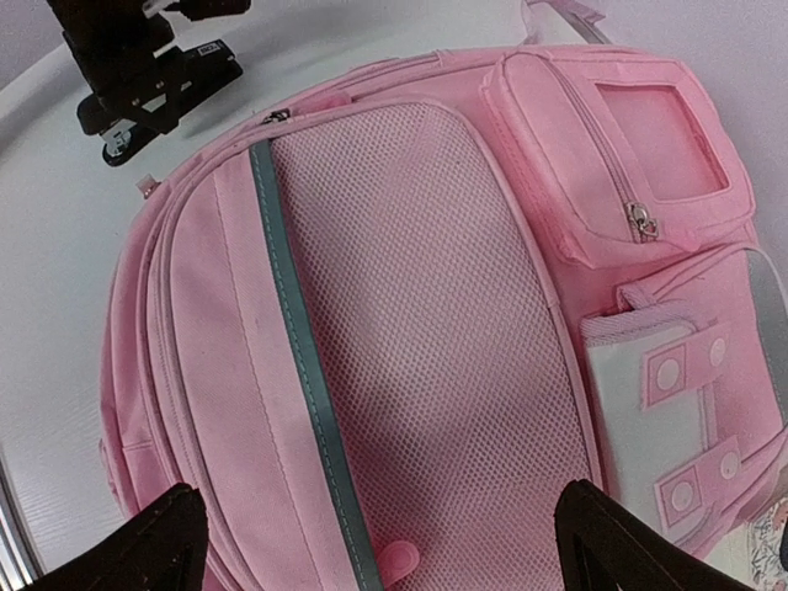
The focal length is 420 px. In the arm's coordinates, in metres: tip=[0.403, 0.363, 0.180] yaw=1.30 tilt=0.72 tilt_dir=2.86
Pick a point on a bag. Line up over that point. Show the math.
Bag: at (384, 302)
Where the gripper would land: (389, 474)
Error right in the image ≈ -0.002 m
Error up in the image ≈ 0.064 m
Image right, in the arm's axes = (cos(yaw), sin(yaw)) = (cos(1.30), sin(1.30)) = (0.267, 0.964)
Image up, in the arm's axes = (-sin(yaw), cos(yaw)) = (-0.964, 0.267)
Move = error right * image right + error up * image up = -0.002 * (0.267, 0.964) + 0.064 * (-0.964, 0.267) = (-0.062, 0.015) m
New position = tip + move = (0.403, 0.363) + (-0.062, 0.015) = (0.341, 0.378) m
Length of the move = sqrt((-0.062)^2 + 0.015^2) = 0.064 m
Lined up before moving (within 0.02 m)? 0.064 >= 0.02, so no
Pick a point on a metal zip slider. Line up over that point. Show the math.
Metal zip slider: at (647, 227)
Where the gripper would land: (389, 474)
Error right in the image ≈ 0.107 m
Error up in the image ≈ 0.092 m
Image right, in the arm's axes = (cos(yaw), sin(yaw)) = (cos(1.30), sin(1.30)) = (0.267, 0.964)
Image up, in the arm's axes = (-sin(yaw), cos(yaw)) = (-0.964, 0.267)
Move = error right * image right + error up * image up = 0.107 * (0.267, 0.964) + 0.092 * (-0.964, 0.267) = (-0.060, 0.128) m
New position = tip + move = (0.403, 0.363) + (-0.060, 0.128) = (0.343, 0.491) m
Length of the move = sqrt((-0.060)^2 + 0.128^2) = 0.141 m
Lined up before moving (within 0.02 m)? 0.141 >= 0.02, so no
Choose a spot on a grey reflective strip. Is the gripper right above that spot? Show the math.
Grey reflective strip: at (291, 298)
Where the gripper would land: (389, 474)
Error right in the image ≈ -0.035 m
Error up in the image ≈ 0.064 m
Image right, in the arm's axes = (cos(yaw), sin(yaw)) = (cos(1.30), sin(1.30)) = (0.267, 0.964)
Image up, in the arm's axes = (-sin(yaw), cos(yaw)) = (-0.964, 0.267)
Move = error right * image right + error up * image up = -0.035 * (0.267, 0.964) + 0.064 * (-0.964, 0.267) = (-0.071, -0.017) m
New position = tip + move = (0.403, 0.363) + (-0.071, -0.017) = (0.332, 0.346) m
Length of the move = sqrt((-0.071)^2 + (-0.017)^2) = 0.073 m
Lined up (within 0.02 m)? 0.073 >= 0.02, so no
